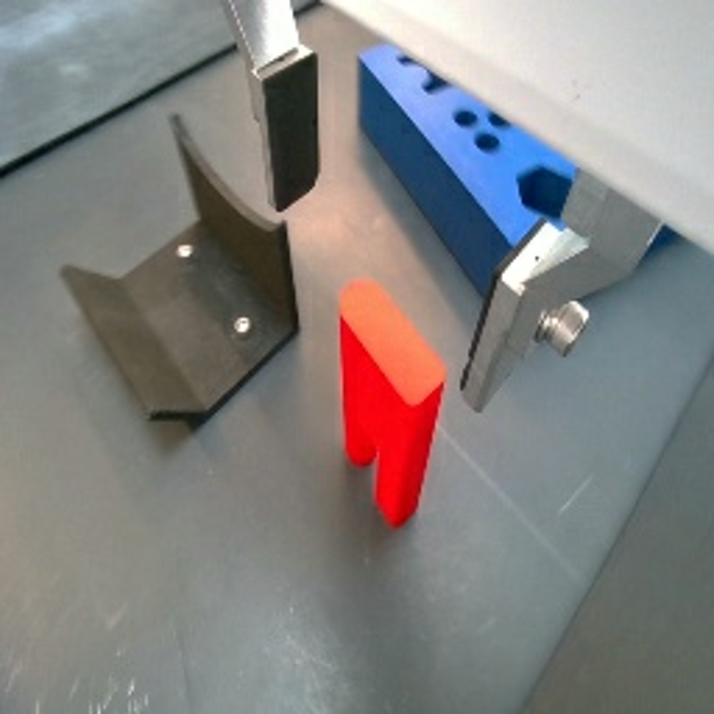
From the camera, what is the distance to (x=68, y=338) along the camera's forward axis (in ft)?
1.01

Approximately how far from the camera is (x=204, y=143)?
410mm

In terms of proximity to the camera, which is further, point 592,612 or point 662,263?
point 662,263

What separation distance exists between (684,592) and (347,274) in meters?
0.24

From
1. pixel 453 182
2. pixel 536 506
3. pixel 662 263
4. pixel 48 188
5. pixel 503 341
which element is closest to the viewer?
pixel 503 341

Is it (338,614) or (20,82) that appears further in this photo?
(20,82)

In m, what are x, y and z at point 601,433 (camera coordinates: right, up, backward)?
(0.157, -0.035, -0.270)

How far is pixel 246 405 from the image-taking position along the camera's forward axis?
0.927ft

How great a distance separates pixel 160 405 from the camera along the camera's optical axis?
246 millimetres

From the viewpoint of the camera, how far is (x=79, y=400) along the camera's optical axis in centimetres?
28.6

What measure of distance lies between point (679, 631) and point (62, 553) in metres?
0.31

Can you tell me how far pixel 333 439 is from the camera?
0.27 meters

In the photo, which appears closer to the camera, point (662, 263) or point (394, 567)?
point (394, 567)

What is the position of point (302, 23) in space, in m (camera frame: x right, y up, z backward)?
(-0.054, 0.298, -0.511)

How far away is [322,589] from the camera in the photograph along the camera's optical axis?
232mm

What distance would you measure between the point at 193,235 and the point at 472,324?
0.22 m

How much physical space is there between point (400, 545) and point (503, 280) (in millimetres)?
162

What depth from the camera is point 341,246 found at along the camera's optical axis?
1.135ft

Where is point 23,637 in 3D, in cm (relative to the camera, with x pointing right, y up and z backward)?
(-16.7, -10.7, -22.3)

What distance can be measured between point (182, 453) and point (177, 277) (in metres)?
0.11

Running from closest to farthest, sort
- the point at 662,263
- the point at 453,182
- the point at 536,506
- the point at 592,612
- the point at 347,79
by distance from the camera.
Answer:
the point at 592,612 < the point at 536,506 < the point at 453,182 < the point at 662,263 < the point at 347,79

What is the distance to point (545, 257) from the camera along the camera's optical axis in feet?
0.34

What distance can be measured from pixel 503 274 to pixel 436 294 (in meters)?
0.22
